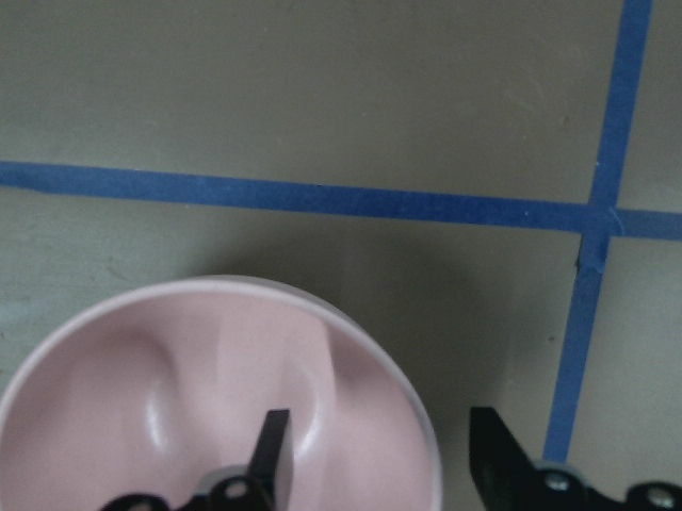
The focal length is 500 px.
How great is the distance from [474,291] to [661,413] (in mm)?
90

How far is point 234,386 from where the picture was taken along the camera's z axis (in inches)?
7.08

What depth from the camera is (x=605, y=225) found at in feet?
0.574

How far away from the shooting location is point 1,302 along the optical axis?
0.175m

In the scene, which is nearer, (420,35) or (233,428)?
(420,35)

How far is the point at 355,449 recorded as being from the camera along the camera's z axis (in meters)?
0.171

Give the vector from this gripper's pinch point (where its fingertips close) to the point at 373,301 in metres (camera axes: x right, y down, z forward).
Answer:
(-0.001, -0.042, 0.018)

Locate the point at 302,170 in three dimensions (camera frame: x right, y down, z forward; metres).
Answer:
(-0.014, -0.030, 0.169)

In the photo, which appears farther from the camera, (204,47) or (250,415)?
(250,415)

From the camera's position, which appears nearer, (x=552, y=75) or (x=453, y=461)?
(x=552, y=75)

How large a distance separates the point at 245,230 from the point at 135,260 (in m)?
0.040

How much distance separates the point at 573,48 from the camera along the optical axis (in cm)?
16.3

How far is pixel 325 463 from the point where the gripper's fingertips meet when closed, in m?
0.032

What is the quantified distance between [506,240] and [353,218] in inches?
2.16

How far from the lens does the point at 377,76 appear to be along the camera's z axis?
16.4 centimetres

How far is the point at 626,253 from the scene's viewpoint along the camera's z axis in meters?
0.177

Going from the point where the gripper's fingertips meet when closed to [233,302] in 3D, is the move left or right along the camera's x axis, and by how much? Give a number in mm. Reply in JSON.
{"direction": "left", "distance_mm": 50}

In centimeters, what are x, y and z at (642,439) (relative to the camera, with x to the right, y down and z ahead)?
(11.6, 7.1, 19.1)

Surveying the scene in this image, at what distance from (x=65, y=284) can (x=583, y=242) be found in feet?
0.604

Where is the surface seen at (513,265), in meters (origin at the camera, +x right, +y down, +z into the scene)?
(0.061, 0.003, 0.177)

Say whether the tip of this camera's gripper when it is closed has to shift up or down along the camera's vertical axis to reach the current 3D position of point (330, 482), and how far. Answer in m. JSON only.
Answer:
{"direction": "down", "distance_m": 0.023}

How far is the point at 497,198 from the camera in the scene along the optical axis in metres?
0.172

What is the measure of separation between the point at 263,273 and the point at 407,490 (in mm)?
84

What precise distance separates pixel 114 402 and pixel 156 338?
25 millimetres

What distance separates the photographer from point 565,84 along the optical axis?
16.6cm
